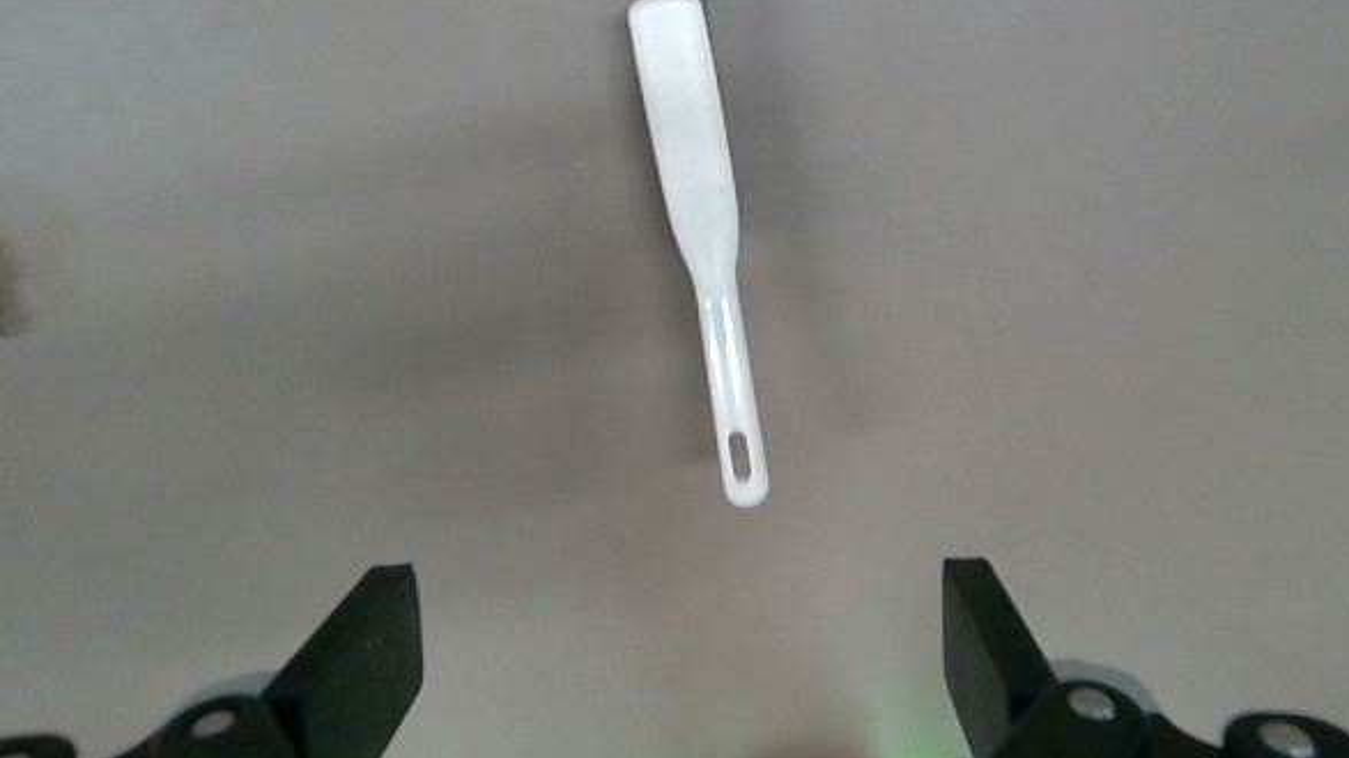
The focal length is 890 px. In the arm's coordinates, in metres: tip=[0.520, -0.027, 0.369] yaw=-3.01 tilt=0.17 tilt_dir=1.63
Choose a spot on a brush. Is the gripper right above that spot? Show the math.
Brush: pixel (690, 157)
Where the gripper would land: (722, 186)
Offset right in the image ≈ -0.017 m
Offset up in the image ≈ 0.017 m
Image right, in the arm's axes = (cos(yaw), sin(yaw)) = (cos(-3.01), sin(-3.01)) = (-0.991, -0.131)
Image up, in the arm's axes = (-sin(yaw), cos(yaw)) = (0.131, -0.991)
Move = offset right * image right + offset up * image up = -0.017 * (-0.991, -0.131) + 0.017 * (0.131, -0.991) = (0.019, -0.015) m
Goal = tip + move = (0.520, -0.027) + (0.019, -0.015) = (0.539, -0.042) m
Length of the move = sqrt(0.019^2 + (-0.015)^2) = 0.024 m
Lined up (within 0.02 m)? 0.024 >= 0.02, so no
